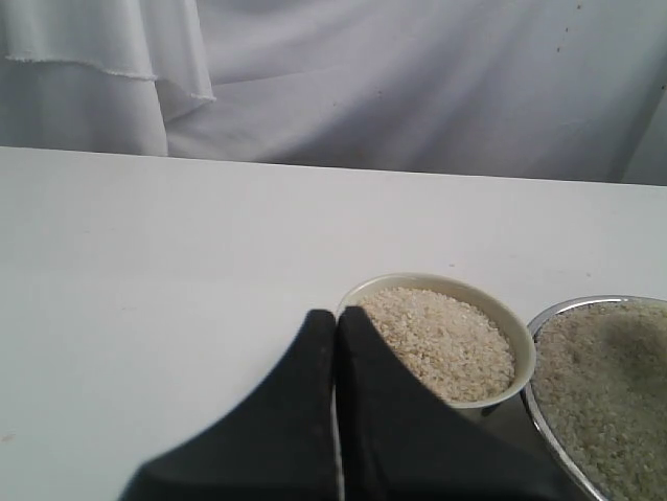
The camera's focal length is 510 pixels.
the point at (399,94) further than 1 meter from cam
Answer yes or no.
No.
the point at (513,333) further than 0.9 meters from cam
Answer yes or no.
No.
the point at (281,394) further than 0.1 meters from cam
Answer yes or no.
No.
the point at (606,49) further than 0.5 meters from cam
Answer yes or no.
Yes.
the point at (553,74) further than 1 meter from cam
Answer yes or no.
No.
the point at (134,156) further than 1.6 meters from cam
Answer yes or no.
No.
